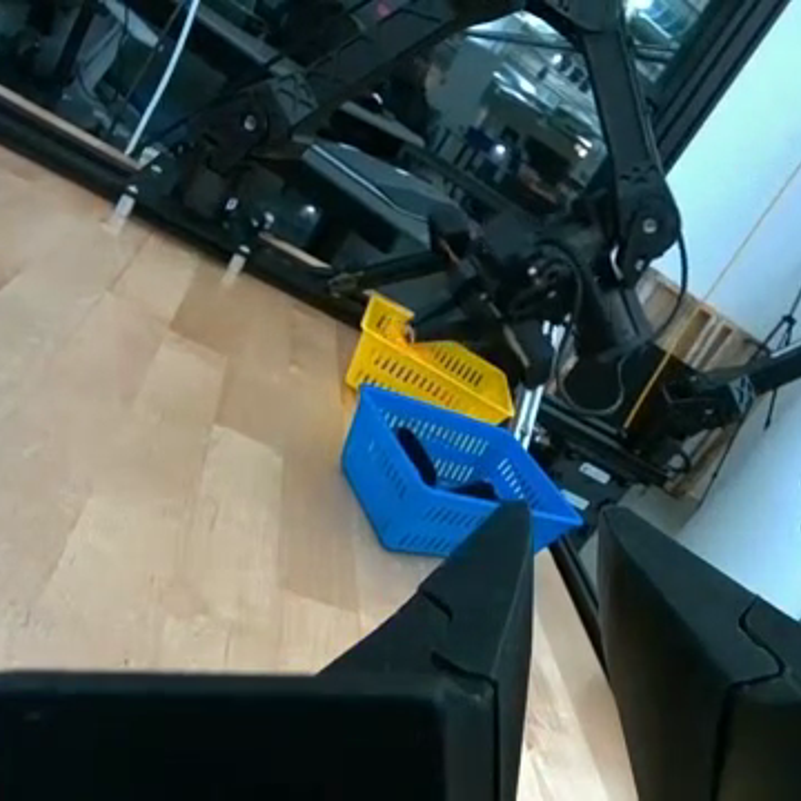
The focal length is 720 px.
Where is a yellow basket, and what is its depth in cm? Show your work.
Pixel: (432, 370)
Endpoints: (361, 339), (507, 381)
Size in pixels = sqrt((507 - 361)^2 + (381 - 339)^2) = 152 px
True size: about 13.8 cm
Distance from the camera = focal length * true size / size in pixels = 720 * 13.8 / 152 = 65.4 cm
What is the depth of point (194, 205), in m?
0.68
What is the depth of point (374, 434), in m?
0.46
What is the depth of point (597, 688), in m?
0.44
